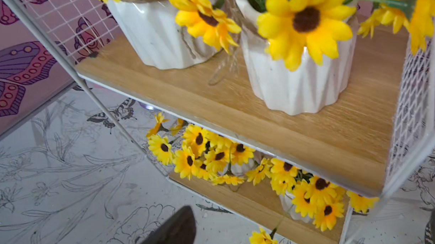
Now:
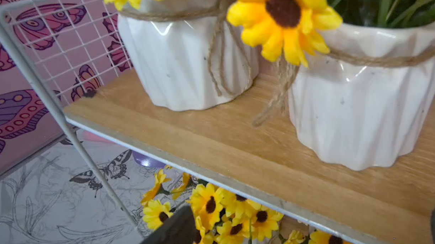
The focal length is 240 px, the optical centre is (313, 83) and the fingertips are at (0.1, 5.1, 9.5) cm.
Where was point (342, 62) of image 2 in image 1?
[267, 43]
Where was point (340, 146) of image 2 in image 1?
[277, 98]
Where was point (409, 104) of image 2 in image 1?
[320, 71]
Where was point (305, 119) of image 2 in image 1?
[253, 78]
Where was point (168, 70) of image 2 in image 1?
[151, 39]
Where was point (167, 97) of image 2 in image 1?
[153, 59]
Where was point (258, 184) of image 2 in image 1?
[221, 123]
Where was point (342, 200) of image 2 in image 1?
[278, 134]
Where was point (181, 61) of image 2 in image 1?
[160, 33]
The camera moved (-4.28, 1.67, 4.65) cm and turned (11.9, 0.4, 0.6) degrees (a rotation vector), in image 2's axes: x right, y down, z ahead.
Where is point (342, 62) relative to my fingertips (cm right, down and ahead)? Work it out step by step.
In image 1: (267, 43)
Lens distortion: small
Corrected for the turn = (267, 43) rotated by (-11.9, -0.4, -0.6) degrees = (266, 94)
Parallax in x = 266 - 342 = -76 px
Pixels from centre = 266 - 313 = -47 px
Depth = (focal length * move right - pixels from centre * move ahead) / parallax = (240 * (-4.28) - (-47) * 4.65) / (-76) = (-1027.2 - (-218.55)) / (-76) = -808.65 / (-76) = 10.6 cm
Right of the camera = (x - centre x) * depth / focal length = (342 - 313) * 10.6 / 240 = 1.3 cm
Down from the camera = (y - centre y) * depth / focal length = (62 - 83) * 10.6 / 240 = -0.9 cm
Offset = (right, down, depth) - fingertips = (1.3, -0.9, 10.6) - (0.1, 5.1, 9.5) = (1.2, -6.0, 1.1) cm
If I closed now, would that point be between the fingertips? no
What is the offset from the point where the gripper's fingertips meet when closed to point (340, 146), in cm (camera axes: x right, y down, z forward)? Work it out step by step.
In image 1: (277, 98)
Lens distortion: small
Corrected for the turn = (277, 98) rotated by (-11.9, -0.4, -0.6) degrees = (274, 150)
Parallax in x = 274 - 340 = -66 px
Pixels from centre = 274 - 313 = -39 px
Depth = (focal length * move right - pixels from centre * move ahead) / parallax = (240 * (-4.28) - (-39) * 4.65) / (-66) = (-1027.2 - (-181.35)) / (-66) = -845.85 / (-66) = 12.8 cm
Right of the camera: about 1.5 cm
Down from the camera: about 3.2 cm
Offset = (right, down, depth) - fingertips = (1.5, 3.2, 12.8) - (0.1, 5.1, 9.5) = (1.4, -1.9, 3.3) cm
If I closed now, would that point be between the fingertips? no
